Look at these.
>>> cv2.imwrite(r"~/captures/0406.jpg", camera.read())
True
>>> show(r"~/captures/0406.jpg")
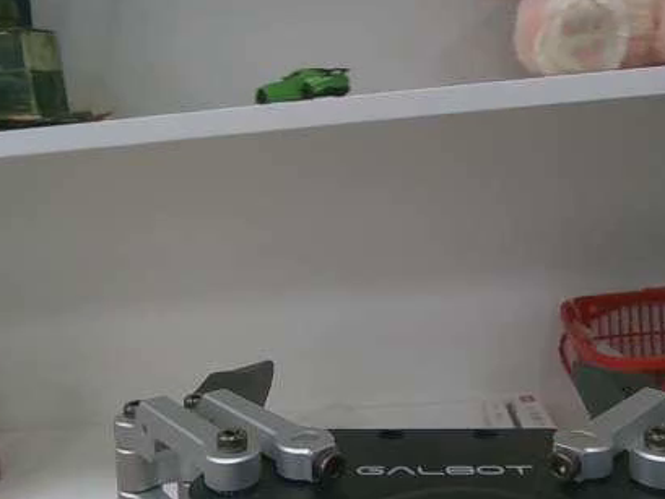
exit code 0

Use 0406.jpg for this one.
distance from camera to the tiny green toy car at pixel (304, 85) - 47.2 cm
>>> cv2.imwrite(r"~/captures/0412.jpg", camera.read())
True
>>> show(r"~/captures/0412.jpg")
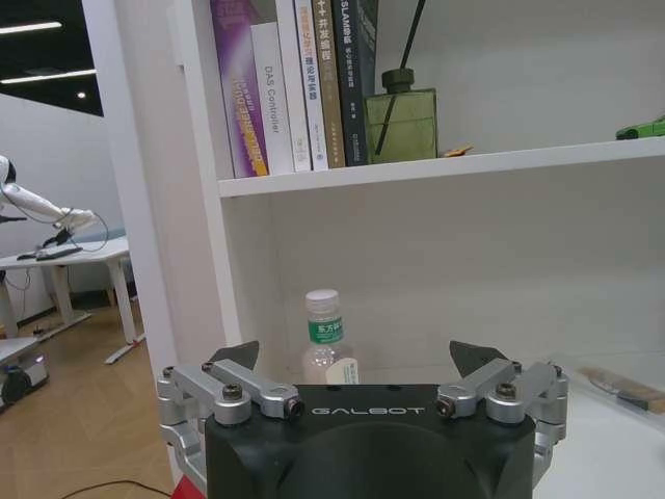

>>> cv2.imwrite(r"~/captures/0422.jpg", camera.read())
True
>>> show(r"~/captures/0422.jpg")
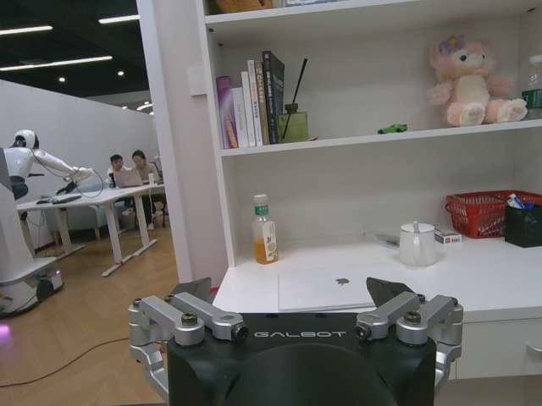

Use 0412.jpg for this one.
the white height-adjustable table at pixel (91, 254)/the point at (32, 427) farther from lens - the white height-adjustable table at pixel (91, 254)
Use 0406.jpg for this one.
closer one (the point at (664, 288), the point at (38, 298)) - the point at (664, 288)
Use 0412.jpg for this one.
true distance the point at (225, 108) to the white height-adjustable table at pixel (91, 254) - 286.6 cm
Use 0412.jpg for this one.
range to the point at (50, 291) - 412.8 cm
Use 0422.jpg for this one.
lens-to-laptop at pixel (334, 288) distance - 76.5 cm
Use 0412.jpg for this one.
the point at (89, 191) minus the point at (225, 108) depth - 410.4 cm
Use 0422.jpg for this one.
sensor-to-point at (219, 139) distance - 93.3 cm
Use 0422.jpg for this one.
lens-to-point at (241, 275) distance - 92.9 cm
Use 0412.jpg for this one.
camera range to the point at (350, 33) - 44.8 cm
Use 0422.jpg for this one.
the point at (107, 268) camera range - 347.3 cm
